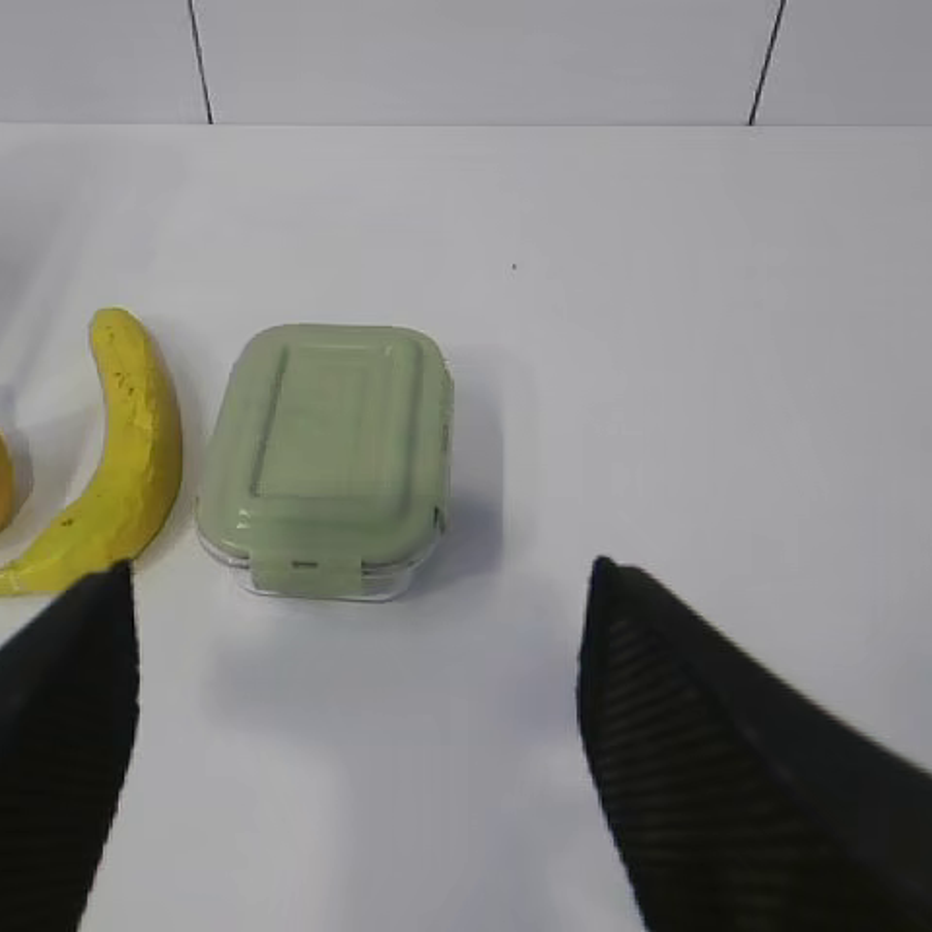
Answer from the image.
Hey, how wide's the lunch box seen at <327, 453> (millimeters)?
106 millimeters
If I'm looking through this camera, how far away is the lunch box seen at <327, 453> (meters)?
0.410 meters
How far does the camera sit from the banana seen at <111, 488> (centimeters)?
43.4 centimeters
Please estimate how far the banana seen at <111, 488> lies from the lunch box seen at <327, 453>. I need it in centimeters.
10.3 centimeters
